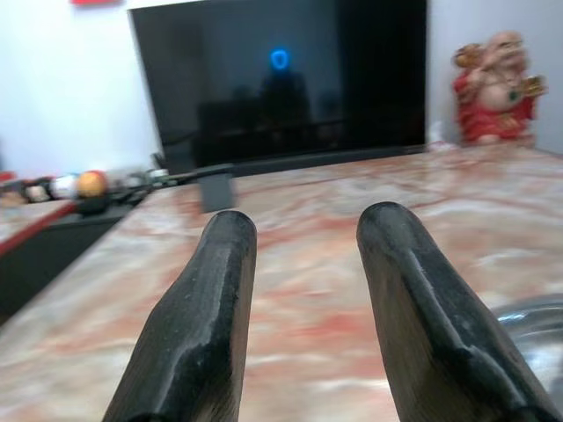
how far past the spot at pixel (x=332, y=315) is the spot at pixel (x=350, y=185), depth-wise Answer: 37.3 centimeters
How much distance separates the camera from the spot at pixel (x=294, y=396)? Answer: 24.3 centimeters
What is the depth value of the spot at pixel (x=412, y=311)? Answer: 6.6 centimeters
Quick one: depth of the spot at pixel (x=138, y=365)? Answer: 5.8 centimeters
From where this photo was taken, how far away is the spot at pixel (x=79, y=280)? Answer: 46.0 centimeters
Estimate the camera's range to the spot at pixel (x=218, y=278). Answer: 6.9 centimeters
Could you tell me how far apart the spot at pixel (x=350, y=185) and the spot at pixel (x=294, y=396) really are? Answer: 50.0 centimeters
